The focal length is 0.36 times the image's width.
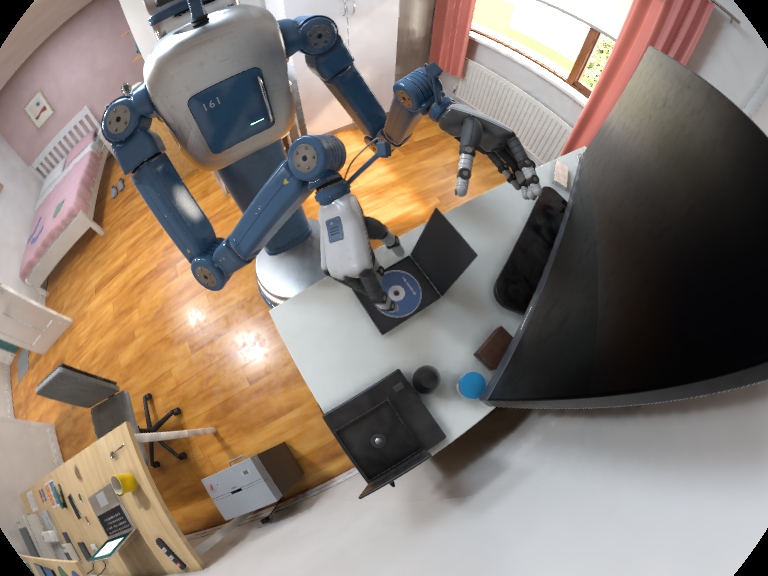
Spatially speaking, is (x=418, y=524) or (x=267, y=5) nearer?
(x=418, y=524)

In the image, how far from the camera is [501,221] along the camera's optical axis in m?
0.752

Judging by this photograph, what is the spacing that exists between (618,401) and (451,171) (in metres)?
2.244

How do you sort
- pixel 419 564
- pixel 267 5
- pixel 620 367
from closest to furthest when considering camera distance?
pixel 620 367
pixel 419 564
pixel 267 5

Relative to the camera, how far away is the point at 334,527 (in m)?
0.618

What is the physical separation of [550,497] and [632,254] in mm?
386

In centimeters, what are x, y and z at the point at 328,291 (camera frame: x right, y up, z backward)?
(-13.5, -0.8, -65.3)

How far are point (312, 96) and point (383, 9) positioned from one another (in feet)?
3.044

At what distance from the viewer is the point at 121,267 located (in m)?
1.697

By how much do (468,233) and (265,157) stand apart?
776 millimetres

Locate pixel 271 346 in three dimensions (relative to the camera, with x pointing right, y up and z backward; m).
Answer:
(-0.681, -0.354, -1.532)

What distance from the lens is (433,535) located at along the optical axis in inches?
14.72

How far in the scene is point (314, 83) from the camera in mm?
1652

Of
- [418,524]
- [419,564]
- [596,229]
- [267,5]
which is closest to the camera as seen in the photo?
[419,564]

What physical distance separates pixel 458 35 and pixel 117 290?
12.688ft

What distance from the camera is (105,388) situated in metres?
0.816

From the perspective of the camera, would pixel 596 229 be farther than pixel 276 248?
No

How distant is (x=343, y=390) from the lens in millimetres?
567

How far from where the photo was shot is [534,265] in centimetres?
67.7

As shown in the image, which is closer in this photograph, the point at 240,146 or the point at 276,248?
the point at 240,146

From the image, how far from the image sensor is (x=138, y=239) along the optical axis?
1808 mm

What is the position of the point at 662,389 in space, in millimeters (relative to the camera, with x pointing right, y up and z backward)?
(216, -79, -121)

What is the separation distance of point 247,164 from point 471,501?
1.215 m
